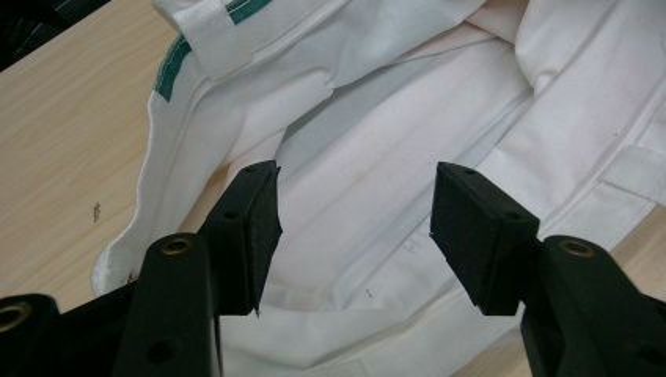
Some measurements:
The distance between the lens and point column 552, row 109 is 7.7 in.
Between point column 252, row 189 and point column 275, row 283, the nearer to the camera turns out to be point column 252, row 189.
Going straight from point column 552, row 109 to point column 237, row 146 covers 7.3 in.
Of point column 164, row 107 and point column 558, row 90, the camera is closer to point column 164, row 107.
The camera sees point column 237, row 146 at a depth of 8.3 in.
Looking through the camera, point column 550, row 77 is about 8.0 in away.
Straight-line distance, point column 558, row 90 to point column 164, row 107: 8.3 in.
